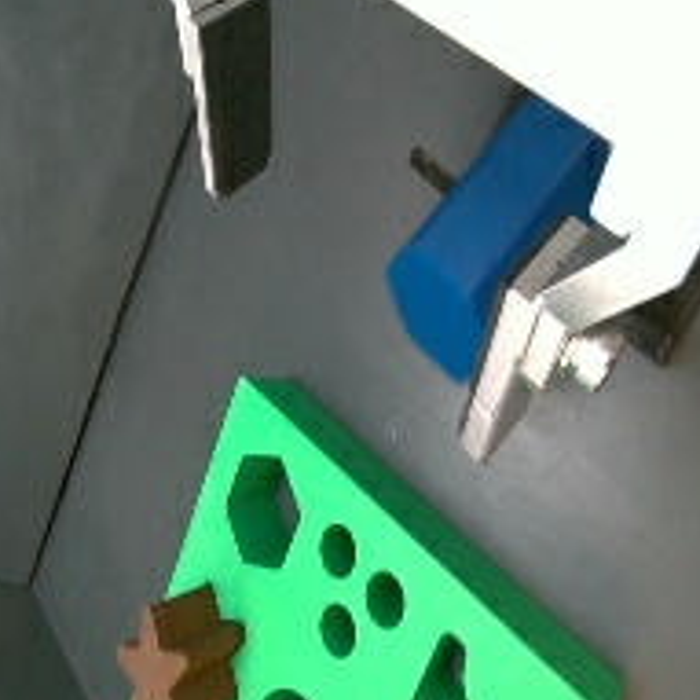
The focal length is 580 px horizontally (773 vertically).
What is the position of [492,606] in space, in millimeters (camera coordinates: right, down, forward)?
(67, 90, 268)

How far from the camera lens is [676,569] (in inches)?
10.68

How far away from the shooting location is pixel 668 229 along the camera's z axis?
0.286 ft

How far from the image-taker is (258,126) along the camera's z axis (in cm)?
15.1

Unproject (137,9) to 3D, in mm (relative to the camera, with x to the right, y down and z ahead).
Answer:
(-147, -176, 395)

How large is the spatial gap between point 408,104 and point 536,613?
22.4cm

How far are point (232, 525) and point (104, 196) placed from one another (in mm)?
220

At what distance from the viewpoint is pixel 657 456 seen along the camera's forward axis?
0.278 m

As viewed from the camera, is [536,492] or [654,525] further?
[536,492]

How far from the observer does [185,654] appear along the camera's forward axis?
285 mm

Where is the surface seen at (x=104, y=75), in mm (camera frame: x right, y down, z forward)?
(-174, -146, 402)

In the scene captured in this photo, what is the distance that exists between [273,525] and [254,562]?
0.035 m

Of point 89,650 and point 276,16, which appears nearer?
point 276,16

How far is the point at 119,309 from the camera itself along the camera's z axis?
0.460m

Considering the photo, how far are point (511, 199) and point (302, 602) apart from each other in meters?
0.194

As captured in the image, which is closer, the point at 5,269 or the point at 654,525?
the point at 654,525

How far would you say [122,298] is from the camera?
1.479 ft

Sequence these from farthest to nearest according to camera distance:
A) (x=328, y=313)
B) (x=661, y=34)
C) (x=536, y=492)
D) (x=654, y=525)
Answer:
(x=328, y=313)
(x=536, y=492)
(x=654, y=525)
(x=661, y=34)

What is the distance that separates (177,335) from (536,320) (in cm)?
36.4

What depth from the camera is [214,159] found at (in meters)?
0.148

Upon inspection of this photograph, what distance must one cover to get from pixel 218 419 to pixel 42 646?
9.70 inches

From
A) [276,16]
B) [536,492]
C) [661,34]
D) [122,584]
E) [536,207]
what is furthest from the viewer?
[122,584]

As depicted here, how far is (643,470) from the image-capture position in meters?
0.280
